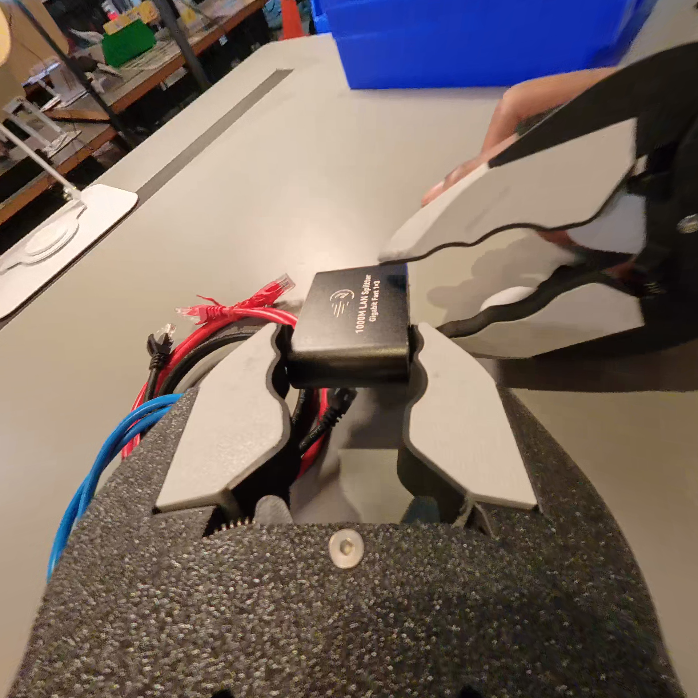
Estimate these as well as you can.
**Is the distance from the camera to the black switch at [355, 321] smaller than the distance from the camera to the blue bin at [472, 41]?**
Yes

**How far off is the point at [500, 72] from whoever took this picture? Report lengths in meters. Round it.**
~0.29 meters

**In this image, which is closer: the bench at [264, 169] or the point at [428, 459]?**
The point at [428, 459]

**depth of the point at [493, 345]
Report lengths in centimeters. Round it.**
~14 centimeters

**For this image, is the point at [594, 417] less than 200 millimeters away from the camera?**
Yes

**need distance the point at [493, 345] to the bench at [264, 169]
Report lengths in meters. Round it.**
~0.34 meters

